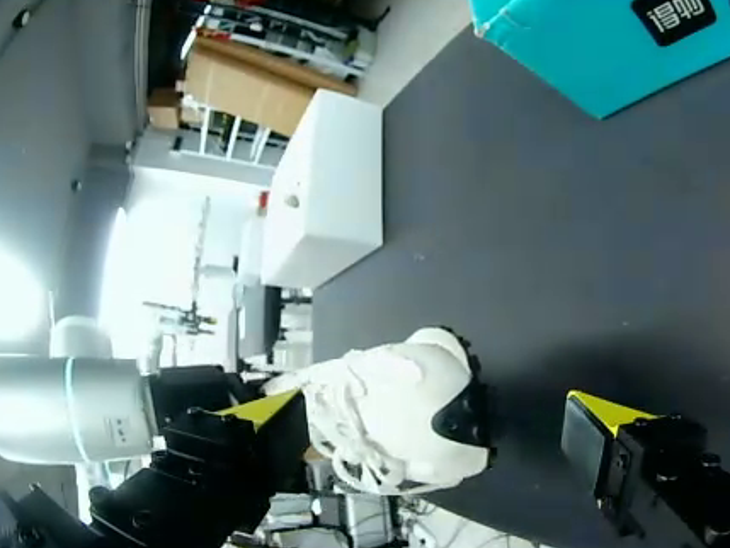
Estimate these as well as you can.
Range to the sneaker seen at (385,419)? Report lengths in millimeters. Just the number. 179
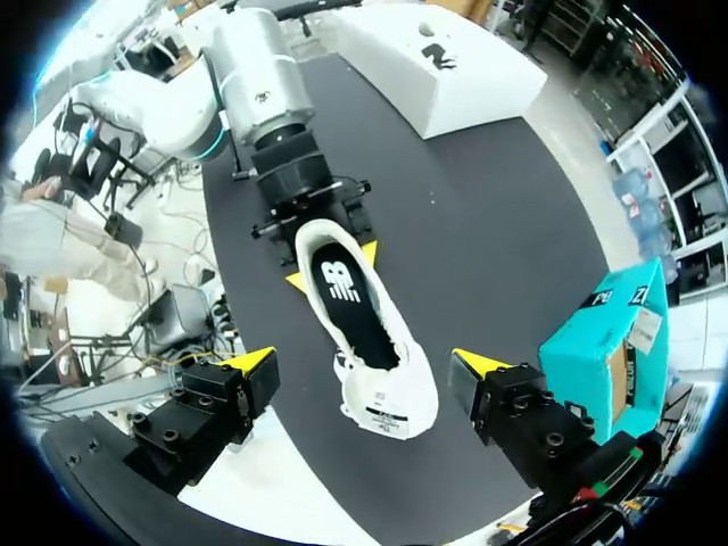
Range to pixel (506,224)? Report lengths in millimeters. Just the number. 345
